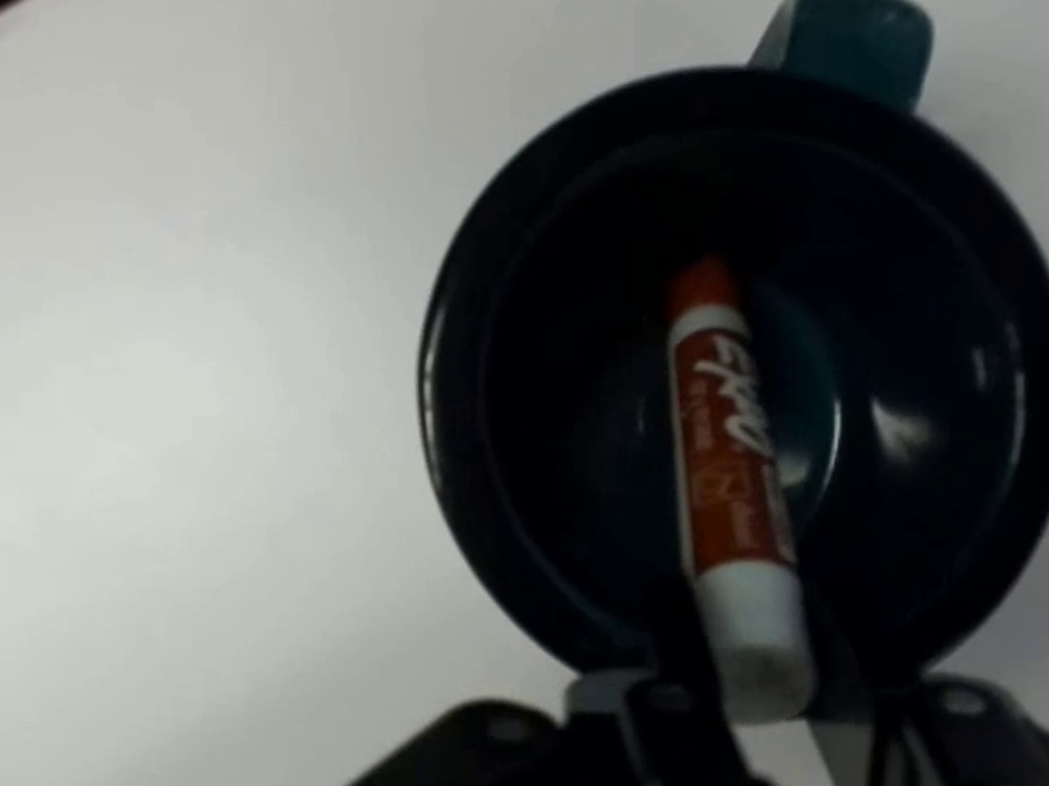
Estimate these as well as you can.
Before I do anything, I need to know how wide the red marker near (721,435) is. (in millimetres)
15 mm.
